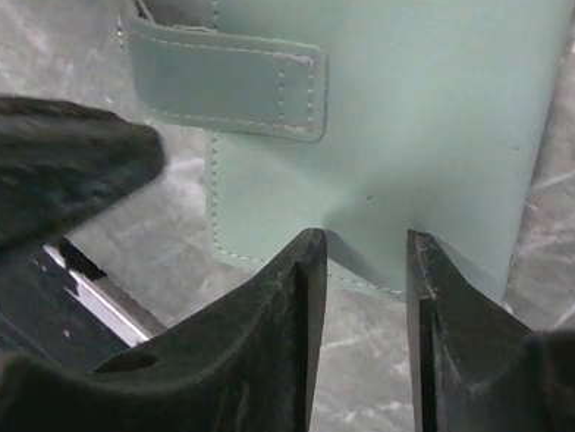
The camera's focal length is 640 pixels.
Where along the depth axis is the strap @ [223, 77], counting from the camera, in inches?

5.7 in

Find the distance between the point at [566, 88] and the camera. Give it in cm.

13.4 cm

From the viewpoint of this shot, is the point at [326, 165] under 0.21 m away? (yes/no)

yes

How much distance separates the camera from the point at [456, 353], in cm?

7.5 cm

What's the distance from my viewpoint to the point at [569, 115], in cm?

13.6 cm

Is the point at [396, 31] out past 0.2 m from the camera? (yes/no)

no

